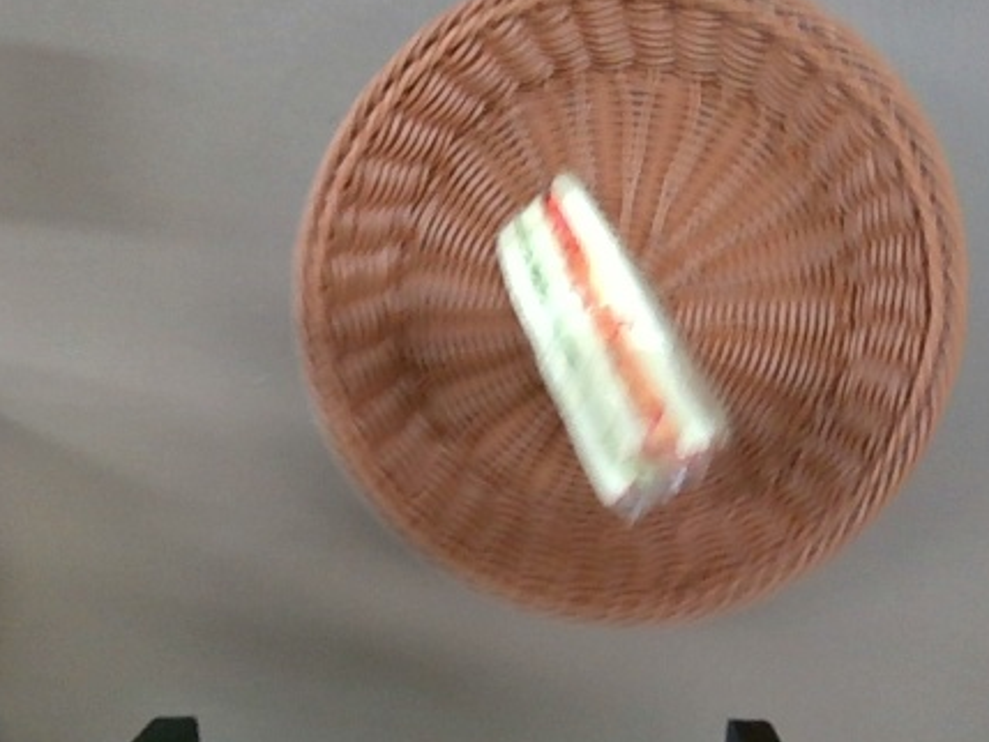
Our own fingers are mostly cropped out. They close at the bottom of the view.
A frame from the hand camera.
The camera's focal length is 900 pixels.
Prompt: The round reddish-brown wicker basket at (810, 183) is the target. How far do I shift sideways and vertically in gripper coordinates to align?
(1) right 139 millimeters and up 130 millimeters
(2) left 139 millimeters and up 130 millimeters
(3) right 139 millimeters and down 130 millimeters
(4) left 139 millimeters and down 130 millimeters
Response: 1

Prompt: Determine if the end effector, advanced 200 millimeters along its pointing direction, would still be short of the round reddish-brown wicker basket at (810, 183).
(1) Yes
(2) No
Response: 1

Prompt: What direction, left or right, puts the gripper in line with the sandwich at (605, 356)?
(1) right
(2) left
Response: 1

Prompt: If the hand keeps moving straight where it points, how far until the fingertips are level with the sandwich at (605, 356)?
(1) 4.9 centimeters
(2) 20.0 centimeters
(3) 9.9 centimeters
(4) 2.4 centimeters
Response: 2

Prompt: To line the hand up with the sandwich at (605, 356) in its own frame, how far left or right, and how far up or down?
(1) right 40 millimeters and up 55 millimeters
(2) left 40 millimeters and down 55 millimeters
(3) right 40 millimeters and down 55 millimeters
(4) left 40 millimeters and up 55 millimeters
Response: 1

